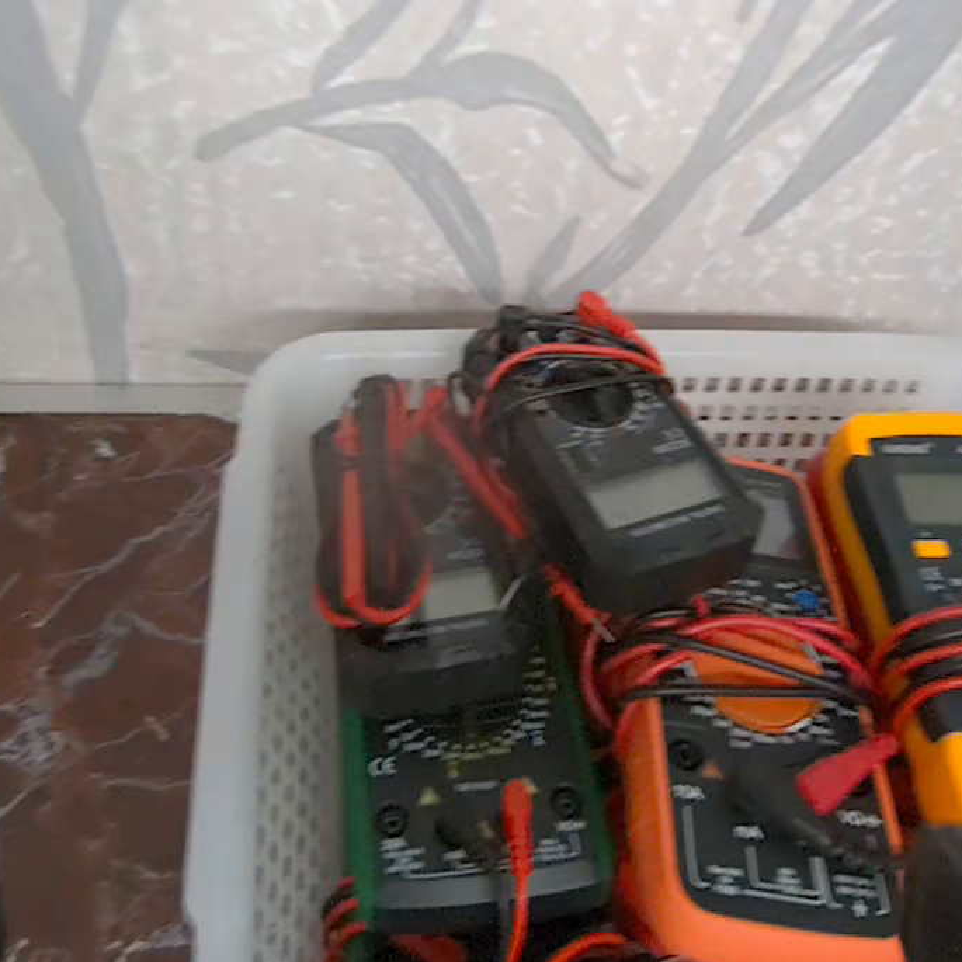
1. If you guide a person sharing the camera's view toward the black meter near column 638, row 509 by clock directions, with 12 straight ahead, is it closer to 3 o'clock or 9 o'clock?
3 o'clock
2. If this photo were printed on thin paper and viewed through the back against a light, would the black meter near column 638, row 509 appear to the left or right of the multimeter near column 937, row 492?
right
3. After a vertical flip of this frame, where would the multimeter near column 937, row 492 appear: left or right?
right
